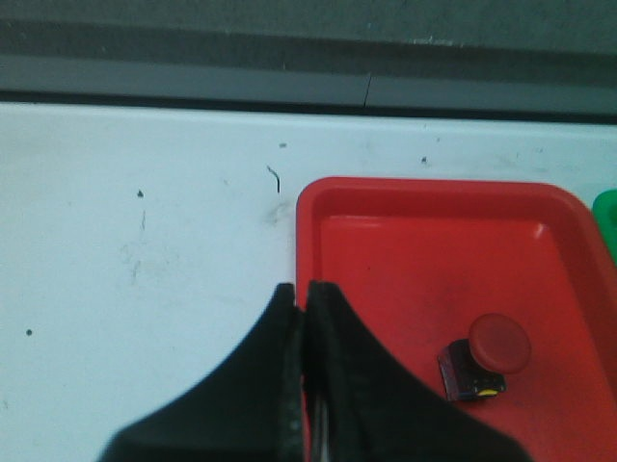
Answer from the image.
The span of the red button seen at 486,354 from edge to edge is 0.037 meters.
